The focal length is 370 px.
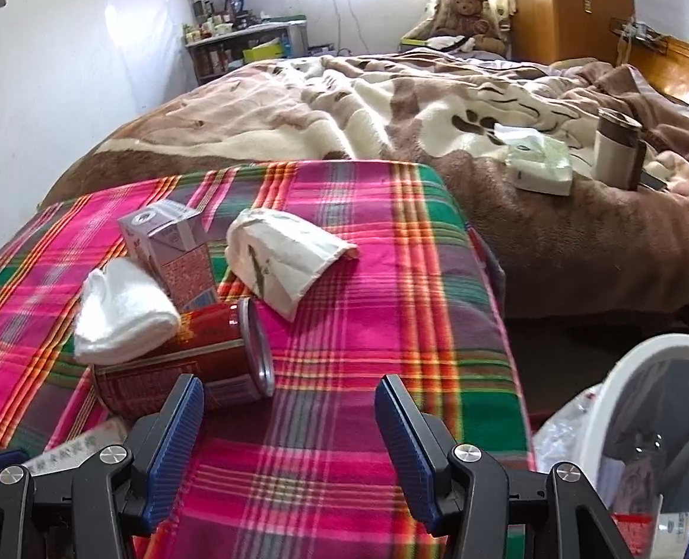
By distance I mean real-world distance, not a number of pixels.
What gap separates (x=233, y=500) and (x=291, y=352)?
88mm

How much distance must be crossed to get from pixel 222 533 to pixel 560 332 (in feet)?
1.790

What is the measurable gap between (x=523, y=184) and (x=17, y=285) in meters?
0.638

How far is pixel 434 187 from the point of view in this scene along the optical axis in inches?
13.11

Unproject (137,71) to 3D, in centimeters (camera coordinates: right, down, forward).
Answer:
(-103.3, -112.4, 146.7)

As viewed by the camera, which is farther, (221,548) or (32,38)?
(32,38)

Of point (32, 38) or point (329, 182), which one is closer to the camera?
point (329, 182)

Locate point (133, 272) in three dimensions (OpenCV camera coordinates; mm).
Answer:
(-109, -4, 167)

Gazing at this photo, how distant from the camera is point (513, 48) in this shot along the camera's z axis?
191.7cm

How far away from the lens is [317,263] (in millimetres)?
212

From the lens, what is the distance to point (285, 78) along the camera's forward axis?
3.462 ft

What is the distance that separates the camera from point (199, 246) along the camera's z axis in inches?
7.81

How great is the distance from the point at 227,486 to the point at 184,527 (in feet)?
0.095

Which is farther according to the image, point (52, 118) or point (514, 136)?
point (52, 118)

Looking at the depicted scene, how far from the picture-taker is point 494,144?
583 millimetres

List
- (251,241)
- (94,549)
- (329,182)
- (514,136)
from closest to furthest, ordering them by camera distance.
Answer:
(94,549) < (251,241) < (329,182) < (514,136)

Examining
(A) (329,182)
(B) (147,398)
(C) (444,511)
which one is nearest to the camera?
(C) (444,511)

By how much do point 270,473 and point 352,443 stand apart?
4.0 centimetres

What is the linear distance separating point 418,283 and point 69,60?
1.708m

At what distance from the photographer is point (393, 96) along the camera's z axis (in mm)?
735

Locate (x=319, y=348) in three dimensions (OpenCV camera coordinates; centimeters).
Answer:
(-1.3, 3.8, 20.0)

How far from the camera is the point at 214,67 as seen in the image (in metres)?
1.998

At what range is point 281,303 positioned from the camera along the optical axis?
213 millimetres
